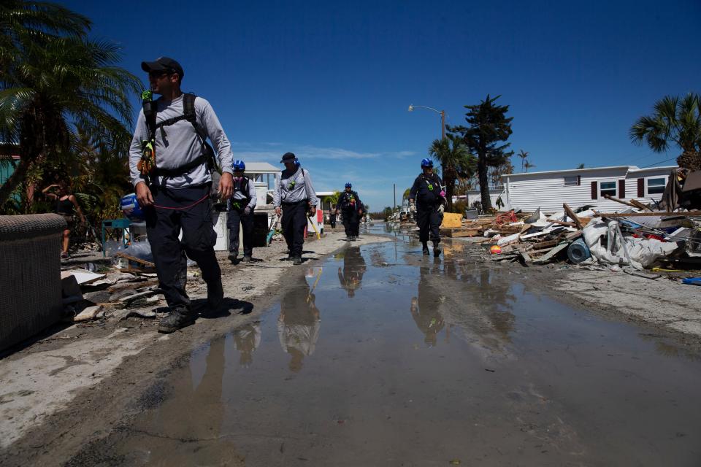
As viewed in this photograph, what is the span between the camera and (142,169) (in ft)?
11.8

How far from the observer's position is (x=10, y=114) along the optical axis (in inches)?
310

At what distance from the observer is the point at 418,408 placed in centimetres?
213

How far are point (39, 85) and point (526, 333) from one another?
992 centimetres

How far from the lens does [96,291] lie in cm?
508

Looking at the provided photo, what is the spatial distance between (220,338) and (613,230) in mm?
6442

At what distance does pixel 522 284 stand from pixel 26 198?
37.5ft

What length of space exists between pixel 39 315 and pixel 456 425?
3.29 meters

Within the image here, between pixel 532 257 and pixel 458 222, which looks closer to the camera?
pixel 532 257

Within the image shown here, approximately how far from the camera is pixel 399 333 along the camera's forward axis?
3.39 m

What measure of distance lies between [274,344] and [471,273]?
4.12 meters

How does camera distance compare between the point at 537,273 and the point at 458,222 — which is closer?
the point at 537,273

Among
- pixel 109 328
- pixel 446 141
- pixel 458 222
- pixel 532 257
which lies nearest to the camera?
pixel 109 328

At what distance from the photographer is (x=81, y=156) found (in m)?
11.6

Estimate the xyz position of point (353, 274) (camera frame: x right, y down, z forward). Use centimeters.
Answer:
(4, 64, 667)

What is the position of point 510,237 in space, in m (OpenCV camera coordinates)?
(3.93, 0.10, 10.66)

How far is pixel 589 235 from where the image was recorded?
723cm

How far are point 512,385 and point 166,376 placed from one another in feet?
6.56

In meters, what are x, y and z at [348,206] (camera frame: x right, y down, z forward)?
(-0.06, -0.95, 15.09)

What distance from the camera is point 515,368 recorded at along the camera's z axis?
262cm

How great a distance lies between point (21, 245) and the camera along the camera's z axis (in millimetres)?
3189

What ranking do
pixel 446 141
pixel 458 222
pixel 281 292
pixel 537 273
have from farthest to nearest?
pixel 446 141, pixel 458 222, pixel 537 273, pixel 281 292

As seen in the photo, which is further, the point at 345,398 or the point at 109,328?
the point at 109,328
